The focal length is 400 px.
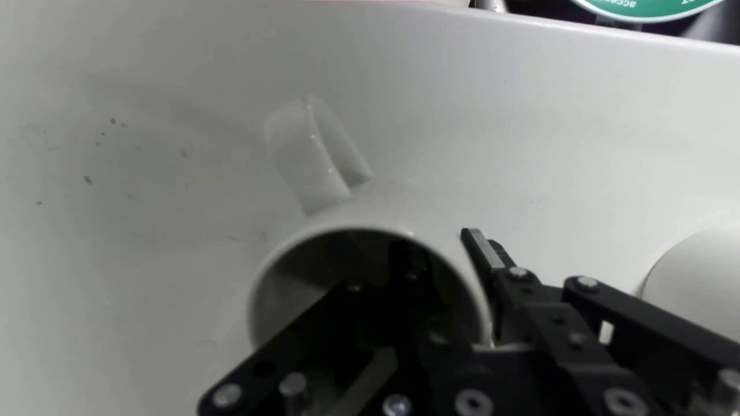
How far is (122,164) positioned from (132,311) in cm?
9.7

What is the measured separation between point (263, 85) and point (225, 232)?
3.37 inches

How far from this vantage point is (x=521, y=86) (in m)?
0.182

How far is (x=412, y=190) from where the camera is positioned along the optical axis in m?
0.202

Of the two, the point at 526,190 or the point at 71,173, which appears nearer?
the point at 526,190

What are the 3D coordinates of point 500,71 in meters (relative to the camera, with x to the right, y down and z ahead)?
(0.063, -0.062, 0.181)

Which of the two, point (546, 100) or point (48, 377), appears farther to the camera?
point (48, 377)

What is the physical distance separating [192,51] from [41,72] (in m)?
0.090

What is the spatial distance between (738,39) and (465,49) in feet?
0.912

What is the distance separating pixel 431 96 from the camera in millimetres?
189

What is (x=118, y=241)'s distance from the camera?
0.239 meters

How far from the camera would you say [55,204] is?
0.238m

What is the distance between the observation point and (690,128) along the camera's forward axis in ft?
0.579

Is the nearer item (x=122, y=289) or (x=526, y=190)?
(x=526, y=190)

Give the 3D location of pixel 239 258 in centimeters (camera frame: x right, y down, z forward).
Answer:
(-7.3, 3.0, 23.0)

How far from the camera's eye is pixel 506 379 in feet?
0.263

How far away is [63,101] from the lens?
0.217m
